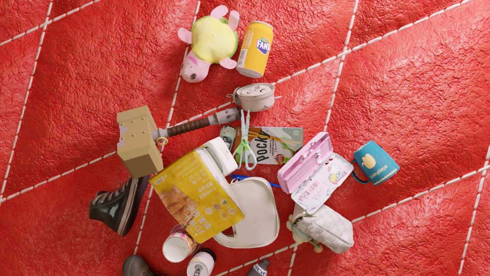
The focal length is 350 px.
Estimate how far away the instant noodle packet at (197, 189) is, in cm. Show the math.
Edges: (175, 161), (219, 232)
Real size ≈ 22.2 cm
Apparent size = √((219 − 175)² + (232 − 161)²) = 84 px
Depth = focal length × real size / apparent size = 350 × 22.2 / 84 = 92.5 cm
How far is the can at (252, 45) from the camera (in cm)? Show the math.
Edges: (262, 21), (247, 76)
Real size ≈ 15.9 cm
Apparent size = √((262 − 247)² + (76 − 21)²) = 57 px
Depth = focal length × real size / apparent size = 350 × 15.9 / 57 = 97.6 cm
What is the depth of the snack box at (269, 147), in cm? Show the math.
Edges: (234, 142), (303, 144)
Real size ≈ 19.0 cm
Apparent size = √((303 − 234)² + (144 − 142)²) = 69 px
Depth = focal length × real size / apparent size = 350 × 19.0 / 69 = 96.4 cm
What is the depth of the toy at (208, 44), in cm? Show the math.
Edges: (237, 11), (185, 80)
Real size ≈ 24.2 cm
Apparent size = √((237 − 185)² + (80 − 11)²) = 86 px
Depth = focal length × real size / apparent size = 350 × 24.2 / 86 = 98.5 cm
